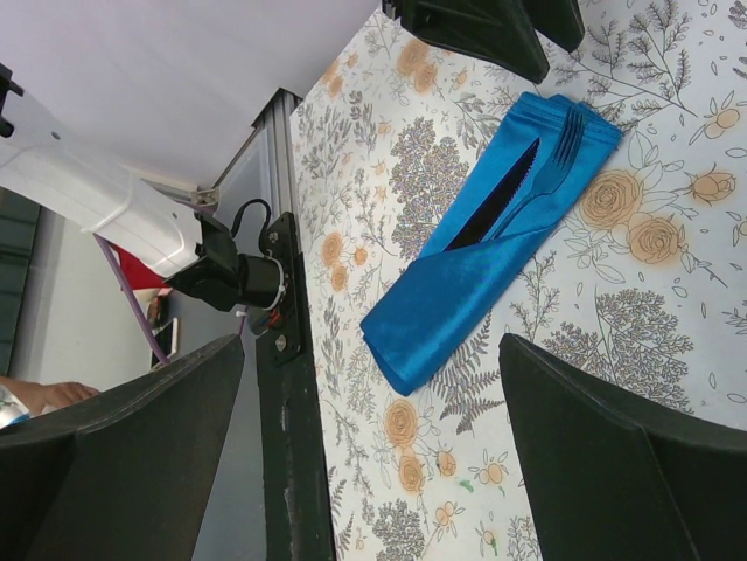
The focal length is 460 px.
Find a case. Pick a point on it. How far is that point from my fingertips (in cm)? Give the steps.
Where the fingertips would meet: pixel (369, 344), depth ~ 14.9 cm
Case: pixel (455, 292), depth ~ 34.8 cm
Ahead = object depth - fingertip depth = 34.8 - 14.9 = 19.9 cm
Right of the fingertips ~ 6.3 cm
Down from the fingertips ~ -1.4 cm
Total distance = sqrt(ahead**2 + right**2 + down**2) = sqrt(19.9**2 + 6.3**2 + (-1.4)**2) = 20.9 cm
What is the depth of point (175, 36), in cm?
58.9
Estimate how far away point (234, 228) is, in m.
0.524
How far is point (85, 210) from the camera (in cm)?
39.6
